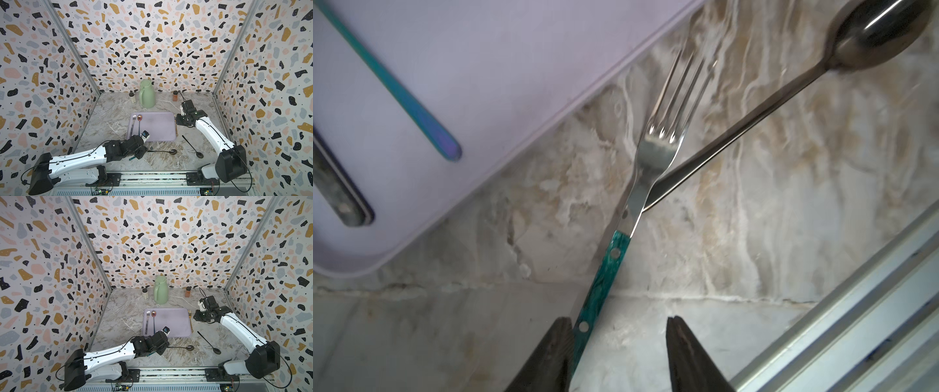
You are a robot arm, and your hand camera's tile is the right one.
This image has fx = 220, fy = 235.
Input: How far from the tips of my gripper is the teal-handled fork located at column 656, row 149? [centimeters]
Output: 9.8 cm
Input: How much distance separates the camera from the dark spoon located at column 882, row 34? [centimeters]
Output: 13.4 cm
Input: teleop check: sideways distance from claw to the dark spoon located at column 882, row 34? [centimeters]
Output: Right by 15.9 cm
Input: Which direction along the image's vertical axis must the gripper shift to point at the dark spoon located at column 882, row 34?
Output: Up
